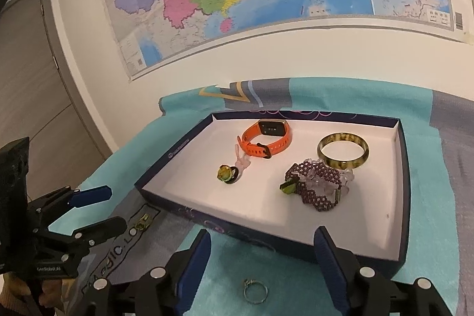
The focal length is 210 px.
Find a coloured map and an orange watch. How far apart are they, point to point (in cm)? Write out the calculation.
Coloured map: at (201, 9), depth ~ 31.9 cm
Orange watch: at (270, 127), depth ~ 28.4 cm
Difference across the image ~ 32.5 cm
Depth difference = 31.9 - 28.4 = 3.5 cm
Straight-line distance = sqrt(difference across the image**2 + depth difference**2) = sqrt(32.5**2 + 3.5**2) = 32.7 cm
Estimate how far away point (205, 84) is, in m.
0.471
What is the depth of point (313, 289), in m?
0.133
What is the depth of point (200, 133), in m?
0.330
